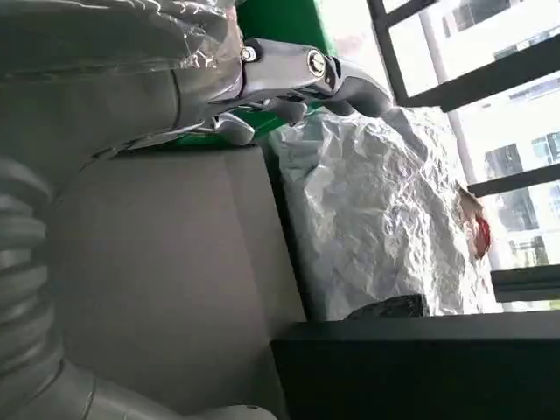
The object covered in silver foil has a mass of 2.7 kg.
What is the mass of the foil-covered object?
2.7 kg

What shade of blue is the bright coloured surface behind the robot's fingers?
green

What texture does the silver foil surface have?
crumpled

From this vantage point, how far off is the spot at pixel 417,220, in mm?
391 millimeters

I'd like the distance from the camera to the spot at pixel 52,235. (in mm)
194 millimeters

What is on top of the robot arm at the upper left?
clear plastic wrap

Quick one: how much further out is the spot at pixel 302,160 than the spot at pixel 503,344, in mm?
175 millimeters

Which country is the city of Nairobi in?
Kenya

Tell me the distance from the camera to the silver parcel at 381,220. (in mm)
359 millimeters

